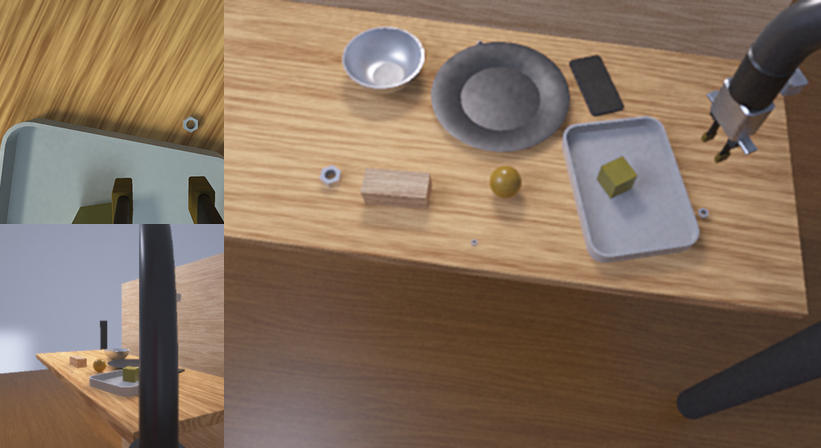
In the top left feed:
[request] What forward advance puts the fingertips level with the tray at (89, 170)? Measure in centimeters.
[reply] I'd say 14.6 centimeters.
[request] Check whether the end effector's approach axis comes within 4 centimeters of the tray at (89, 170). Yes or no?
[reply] No
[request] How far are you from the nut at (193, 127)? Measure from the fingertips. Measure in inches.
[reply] Around 6.0 inches, I'd say.
